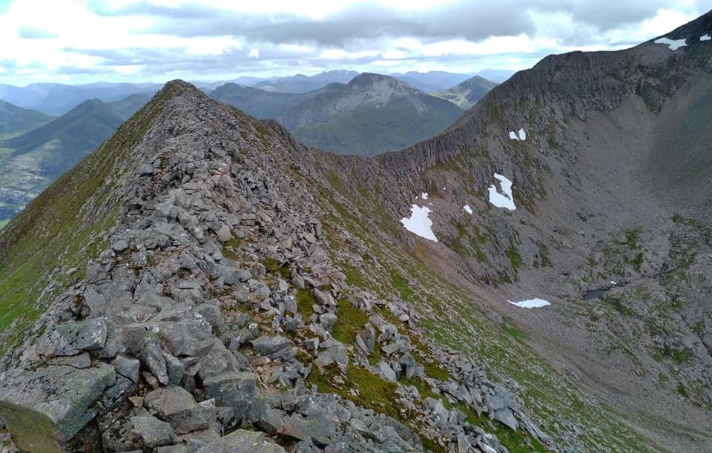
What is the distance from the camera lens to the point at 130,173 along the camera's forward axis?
1793 inches

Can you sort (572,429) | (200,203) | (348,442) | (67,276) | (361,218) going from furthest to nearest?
(361,218)
(572,429)
(67,276)
(200,203)
(348,442)

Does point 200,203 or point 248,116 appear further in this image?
point 248,116

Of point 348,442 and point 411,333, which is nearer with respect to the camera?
point 348,442

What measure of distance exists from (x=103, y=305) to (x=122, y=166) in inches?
1665

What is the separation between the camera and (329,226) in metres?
50.5

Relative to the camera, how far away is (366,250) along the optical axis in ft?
174

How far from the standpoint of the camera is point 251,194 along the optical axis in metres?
33.7

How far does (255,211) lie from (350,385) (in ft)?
52.1

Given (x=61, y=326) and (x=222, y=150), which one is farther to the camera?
(x=222, y=150)

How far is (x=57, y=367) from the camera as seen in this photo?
38.6 feet

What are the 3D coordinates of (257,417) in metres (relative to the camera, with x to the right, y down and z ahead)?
(-2.97, 5.76, 12.89)

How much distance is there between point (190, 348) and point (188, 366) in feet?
1.99

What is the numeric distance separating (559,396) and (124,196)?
50815mm

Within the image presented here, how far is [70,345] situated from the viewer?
12.3 m

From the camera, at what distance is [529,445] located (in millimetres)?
28812

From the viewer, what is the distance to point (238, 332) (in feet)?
58.6

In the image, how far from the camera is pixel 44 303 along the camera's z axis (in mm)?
34625

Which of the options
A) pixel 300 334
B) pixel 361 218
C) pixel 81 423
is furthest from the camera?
pixel 361 218

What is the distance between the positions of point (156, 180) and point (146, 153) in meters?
16.5

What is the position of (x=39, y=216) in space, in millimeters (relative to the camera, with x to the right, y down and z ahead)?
(-49494, -1509, 66750)

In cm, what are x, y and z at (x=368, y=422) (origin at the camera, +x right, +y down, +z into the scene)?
(49, 782, 1703)

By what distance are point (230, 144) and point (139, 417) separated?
112ft
